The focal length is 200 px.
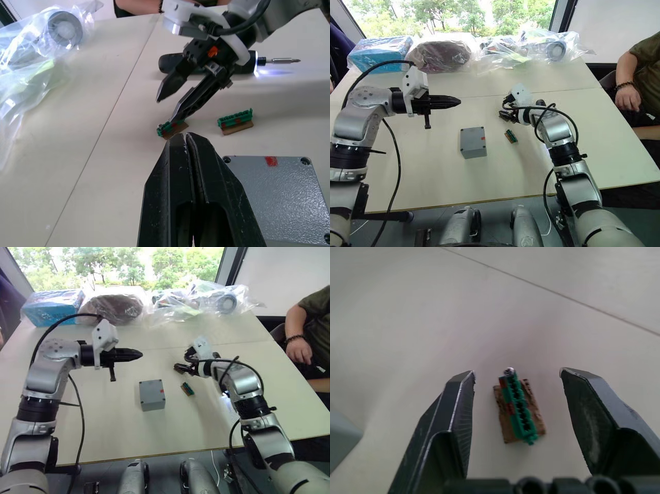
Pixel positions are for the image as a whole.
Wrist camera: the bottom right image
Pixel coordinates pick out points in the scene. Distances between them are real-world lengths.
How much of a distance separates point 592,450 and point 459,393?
0.051 metres

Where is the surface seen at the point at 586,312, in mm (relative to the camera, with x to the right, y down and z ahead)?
(79, -49, 172)

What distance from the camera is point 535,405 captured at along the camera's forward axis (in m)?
0.125

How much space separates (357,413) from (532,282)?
0.185m

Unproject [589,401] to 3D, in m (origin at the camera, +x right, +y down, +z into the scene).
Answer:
(0.034, 0.011, 0.071)

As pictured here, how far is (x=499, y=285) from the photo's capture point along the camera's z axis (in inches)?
7.73

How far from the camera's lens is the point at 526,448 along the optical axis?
117 millimetres

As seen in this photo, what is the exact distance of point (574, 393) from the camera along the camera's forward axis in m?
0.087

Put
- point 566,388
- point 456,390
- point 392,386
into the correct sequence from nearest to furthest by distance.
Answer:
point 456,390
point 566,388
point 392,386

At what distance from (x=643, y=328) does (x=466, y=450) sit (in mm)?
170

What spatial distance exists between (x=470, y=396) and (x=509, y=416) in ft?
0.111

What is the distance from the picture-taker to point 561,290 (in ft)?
0.617

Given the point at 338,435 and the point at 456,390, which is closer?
the point at 456,390

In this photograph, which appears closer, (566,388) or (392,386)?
(566,388)

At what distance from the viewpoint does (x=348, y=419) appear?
0.136 meters

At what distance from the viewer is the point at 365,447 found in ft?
0.414

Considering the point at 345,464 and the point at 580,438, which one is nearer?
the point at 580,438

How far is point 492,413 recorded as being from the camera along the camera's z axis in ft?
0.428

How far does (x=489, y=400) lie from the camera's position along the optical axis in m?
0.135

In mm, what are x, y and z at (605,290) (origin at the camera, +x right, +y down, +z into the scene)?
(104, -74, 185)

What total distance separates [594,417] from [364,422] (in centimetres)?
13.9

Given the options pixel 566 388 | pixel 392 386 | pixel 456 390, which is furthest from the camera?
pixel 392 386

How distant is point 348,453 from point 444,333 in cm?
10.6
